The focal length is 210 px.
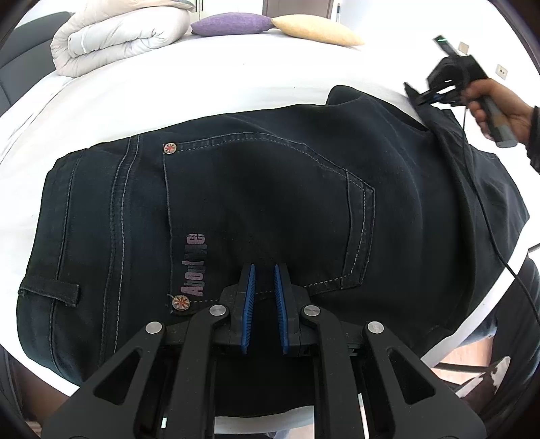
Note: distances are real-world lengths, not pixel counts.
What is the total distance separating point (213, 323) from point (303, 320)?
0.034m

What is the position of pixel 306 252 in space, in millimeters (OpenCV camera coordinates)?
(25, 22, 128)

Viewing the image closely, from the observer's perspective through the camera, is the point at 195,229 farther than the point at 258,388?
Yes

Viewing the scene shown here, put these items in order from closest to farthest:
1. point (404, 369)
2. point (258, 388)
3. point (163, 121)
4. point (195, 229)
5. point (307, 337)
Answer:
point (404, 369) → point (307, 337) → point (258, 388) → point (195, 229) → point (163, 121)

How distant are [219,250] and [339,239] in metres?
0.076

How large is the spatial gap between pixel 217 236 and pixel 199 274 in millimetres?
26

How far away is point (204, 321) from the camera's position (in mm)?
68

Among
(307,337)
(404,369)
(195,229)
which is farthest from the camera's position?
(195,229)

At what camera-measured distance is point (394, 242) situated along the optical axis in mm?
128

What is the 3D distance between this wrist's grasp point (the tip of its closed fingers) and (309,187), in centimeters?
6.1

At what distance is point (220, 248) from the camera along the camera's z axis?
126 millimetres

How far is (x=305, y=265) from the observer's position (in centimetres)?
12.7

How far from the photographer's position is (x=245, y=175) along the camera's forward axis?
0.139 meters

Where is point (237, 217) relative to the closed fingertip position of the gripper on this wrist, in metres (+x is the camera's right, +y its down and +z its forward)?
(-0.018, -0.034, 0.002)

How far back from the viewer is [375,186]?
142mm

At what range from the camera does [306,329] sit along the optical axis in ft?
0.224

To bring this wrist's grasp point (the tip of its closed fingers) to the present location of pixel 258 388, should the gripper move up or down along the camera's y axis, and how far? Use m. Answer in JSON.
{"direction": "down", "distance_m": 0.064}

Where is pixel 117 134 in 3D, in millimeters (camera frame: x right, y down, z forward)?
(-213, -118, 224)

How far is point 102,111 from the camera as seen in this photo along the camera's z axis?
272mm

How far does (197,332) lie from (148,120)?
0.958ft

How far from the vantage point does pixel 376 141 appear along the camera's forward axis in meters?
0.155

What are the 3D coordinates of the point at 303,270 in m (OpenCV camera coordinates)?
(0.023, 0.034, 0.126)

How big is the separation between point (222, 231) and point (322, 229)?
6.3 centimetres

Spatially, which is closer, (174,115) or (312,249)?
(312,249)

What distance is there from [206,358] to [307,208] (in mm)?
103

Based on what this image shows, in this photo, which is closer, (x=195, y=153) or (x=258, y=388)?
(x=258, y=388)

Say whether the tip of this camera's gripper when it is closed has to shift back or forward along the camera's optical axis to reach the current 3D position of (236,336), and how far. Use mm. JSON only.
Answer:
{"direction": "back", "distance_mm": 64}
